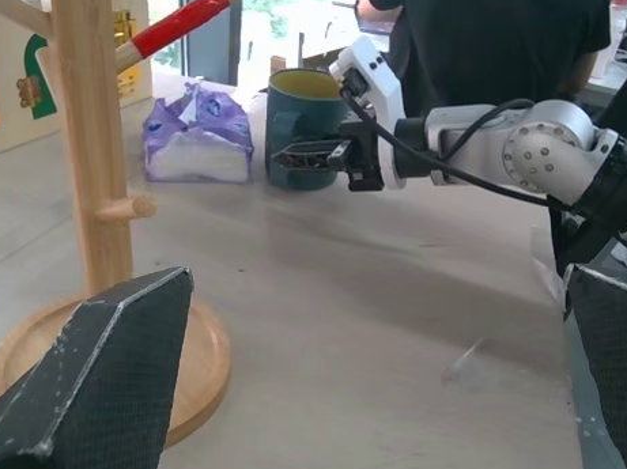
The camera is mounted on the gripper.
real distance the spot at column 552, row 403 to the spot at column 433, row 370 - 7.2 cm
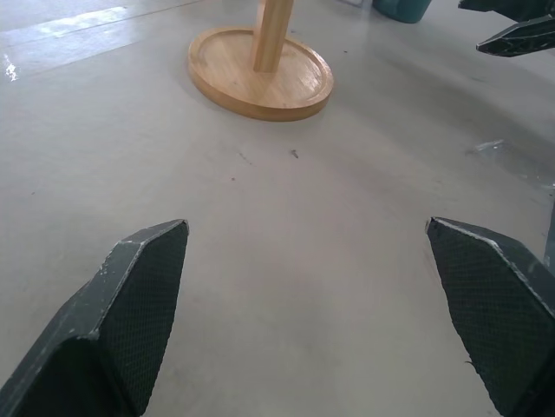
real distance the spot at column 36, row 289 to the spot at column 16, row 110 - 12.4 cm
